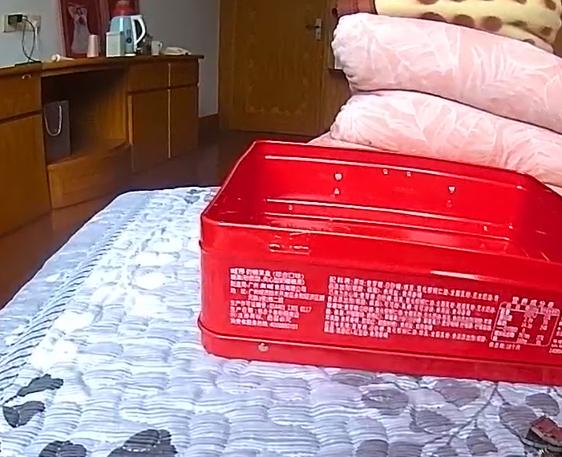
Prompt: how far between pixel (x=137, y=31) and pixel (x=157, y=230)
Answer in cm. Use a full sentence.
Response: Measured point to point, pixel (x=137, y=31) and pixel (x=157, y=230) are 229.4 cm apart.

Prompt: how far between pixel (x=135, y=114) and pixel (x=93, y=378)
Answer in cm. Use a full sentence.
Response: Measured point to point, pixel (x=135, y=114) and pixel (x=93, y=378) are 234.4 cm apart.

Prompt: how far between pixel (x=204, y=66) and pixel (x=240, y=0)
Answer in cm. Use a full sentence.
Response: Measured point to point, pixel (x=204, y=66) and pixel (x=240, y=0) are 71.1 cm apart.

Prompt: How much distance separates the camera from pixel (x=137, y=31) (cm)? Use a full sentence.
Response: The range from the camera to pixel (x=137, y=31) is 234.0 cm.

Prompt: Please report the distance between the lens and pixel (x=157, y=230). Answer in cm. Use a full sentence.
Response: In this image, the depth of pixel (x=157, y=230) is roughly 39.3 cm.

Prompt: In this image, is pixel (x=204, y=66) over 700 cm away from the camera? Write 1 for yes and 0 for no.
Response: 0

